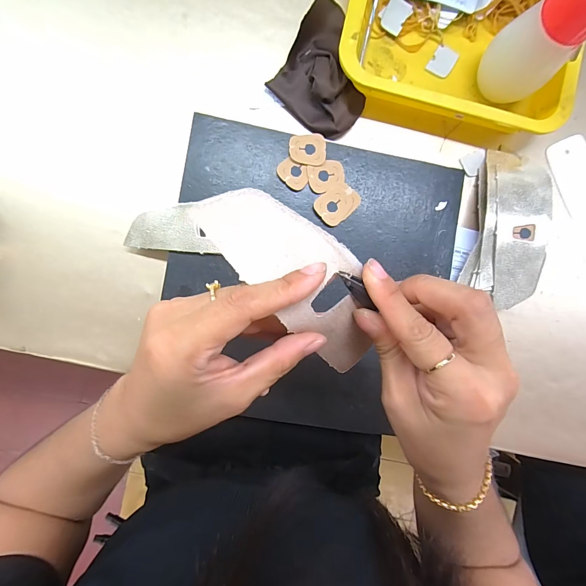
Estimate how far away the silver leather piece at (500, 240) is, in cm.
35.6
